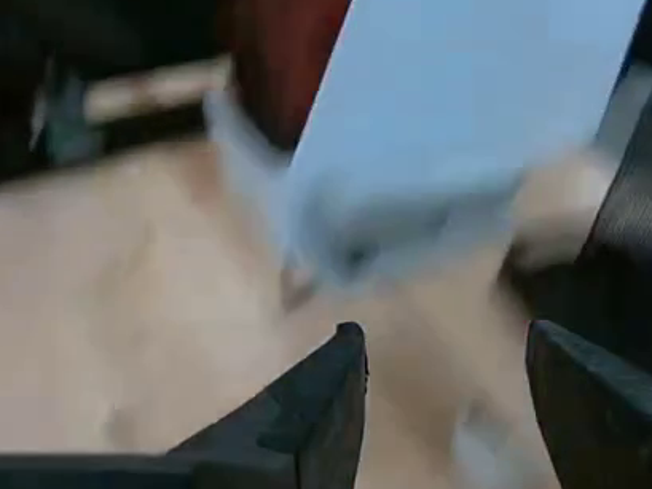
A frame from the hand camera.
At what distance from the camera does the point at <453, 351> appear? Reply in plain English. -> The distance between the lens and the point at <453, 351> is 399 mm.
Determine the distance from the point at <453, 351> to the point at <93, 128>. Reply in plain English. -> Going straight from the point at <453, 351> to the point at <93, 128> covers 480 mm.
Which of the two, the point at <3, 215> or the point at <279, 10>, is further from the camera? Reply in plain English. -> Checking the point at <3, 215> against the point at <279, 10>, the farther from the camera turns out to be the point at <3, 215>.
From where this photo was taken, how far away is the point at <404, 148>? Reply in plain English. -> The estimated depth of the point at <404, 148> from the camera is 266 mm.
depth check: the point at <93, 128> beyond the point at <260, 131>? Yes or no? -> Yes
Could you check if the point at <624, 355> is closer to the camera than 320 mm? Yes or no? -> Yes
